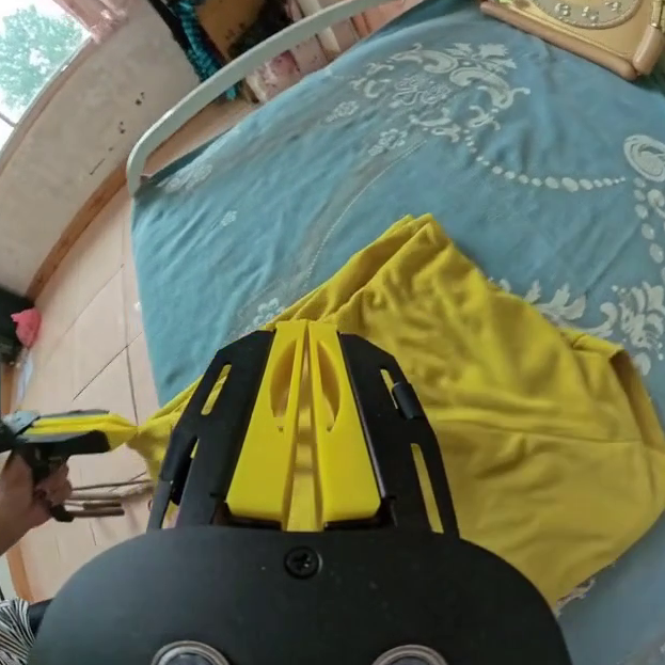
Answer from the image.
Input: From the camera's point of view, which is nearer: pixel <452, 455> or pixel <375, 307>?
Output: Looking at pixel <452, 455> and pixel <375, 307>, the camera sits closer to pixel <452, 455>.
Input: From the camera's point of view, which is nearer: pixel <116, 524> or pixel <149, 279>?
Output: Looking at pixel <116, 524> and pixel <149, 279>, the camera sits closer to pixel <149, 279>.
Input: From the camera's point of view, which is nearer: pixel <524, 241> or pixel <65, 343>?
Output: Looking at pixel <524, 241> and pixel <65, 343>, the camera sits closer to pixel <524, 241>.
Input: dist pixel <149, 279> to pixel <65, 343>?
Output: The distance from pixel <149, 279> to pixel <65, 343> is 82.3 inches.
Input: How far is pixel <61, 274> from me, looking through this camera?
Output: The distance from the camera to pixel <61, 274> is 81.9 inches.
